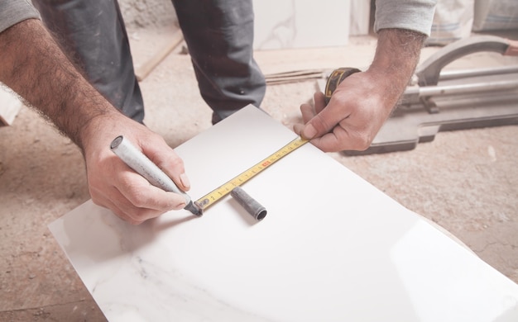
Let me know the depth of the tape measure at (277,153). -> 650 millimeters
300 millimeters — is the gray marker pen closer than that to the camera? Return a boolean. -> false
Give me the depth of the spot at pixel (400,215). -> 561 millimeters
Give me the depth of the spot at pixel (388,27). -> 655 millimeters
distance camera the spot at pixel (392,226) -> 553 millimeters
